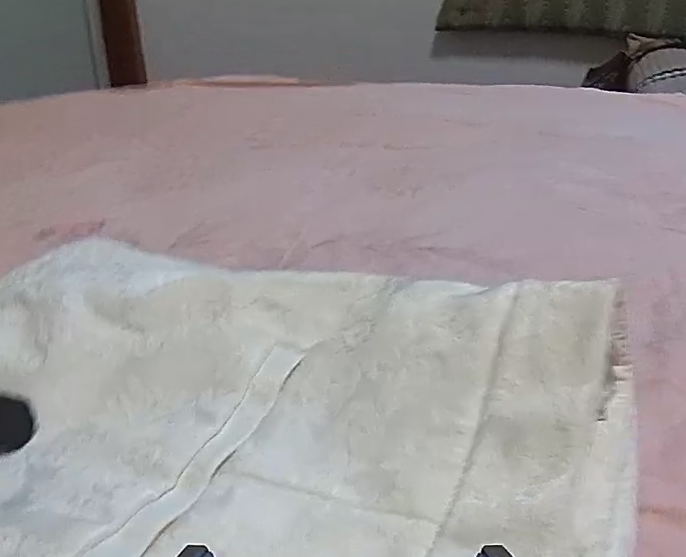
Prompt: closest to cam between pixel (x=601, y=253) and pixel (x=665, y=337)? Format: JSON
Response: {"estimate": "pixel (x=665, y=337)"}

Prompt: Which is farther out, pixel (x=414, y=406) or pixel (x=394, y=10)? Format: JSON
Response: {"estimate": "pixel (x=394, y=10)"}

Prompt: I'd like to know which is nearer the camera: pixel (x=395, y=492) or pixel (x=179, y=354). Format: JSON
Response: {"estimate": "pixel (x=395, y=492)"}

